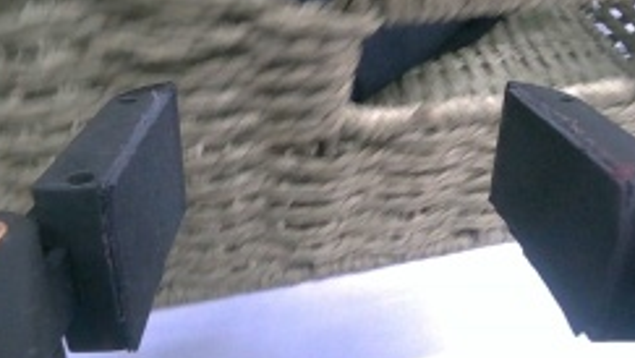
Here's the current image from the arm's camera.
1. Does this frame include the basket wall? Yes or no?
yes
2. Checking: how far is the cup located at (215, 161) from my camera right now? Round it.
no cup visible
